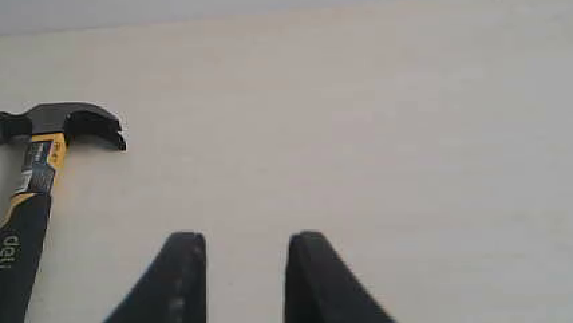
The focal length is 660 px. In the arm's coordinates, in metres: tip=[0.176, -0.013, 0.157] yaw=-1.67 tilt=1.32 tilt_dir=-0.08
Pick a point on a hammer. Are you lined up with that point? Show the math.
Hammer: at (19, 229)
Where the gripper would land if lowered vertically: below the picture
Error right in the picture ≈ -0.142 m
Error up in the picture ≈ 0.192 m
Picture right, in the arm's axes = (cos(yaw), sin(yaw)) = (cos(-1.67), sin(-1.67)) = (-0.099, -0.995)
Picture up, in the arm's axes = (-sin(yaw), cos(yaw)) = (0.995, -0.099)
Move = error right × picture right + error up × picture up = -0.142 × (-0.099, -0.995) + 0.192 × (0.995, -0.099) = (0.205, 0.122) m
Target = tip + move = (0.176, -0.013) + (0.205, 0.122) = (0.381, 0.109) m
Distance to move = √(0.205² + 0.122²) = 0.239 m
Lined up (within 0.02 m)? 0.239 ≥ 0.02, so no
